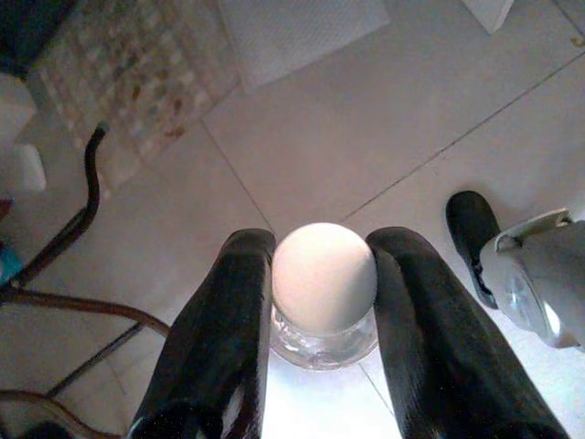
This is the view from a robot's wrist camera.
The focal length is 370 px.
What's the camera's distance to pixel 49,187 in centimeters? 93.1 centimetres, roughly.
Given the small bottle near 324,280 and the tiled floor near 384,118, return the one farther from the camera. The tiled floor is further away.
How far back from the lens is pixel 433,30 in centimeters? The camera is 59.3 centimetres from pixel 433,30.
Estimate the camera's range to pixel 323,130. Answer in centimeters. Looks like 67.2 centimetres.
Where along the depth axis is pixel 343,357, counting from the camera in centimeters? I'd say 10.1 centimetres.
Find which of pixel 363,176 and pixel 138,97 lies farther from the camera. Probably pixel 138,97.
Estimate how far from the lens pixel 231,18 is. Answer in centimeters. 71.5 centimetres or so.
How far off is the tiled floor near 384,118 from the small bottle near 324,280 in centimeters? It comes to 59.5 centimetres.
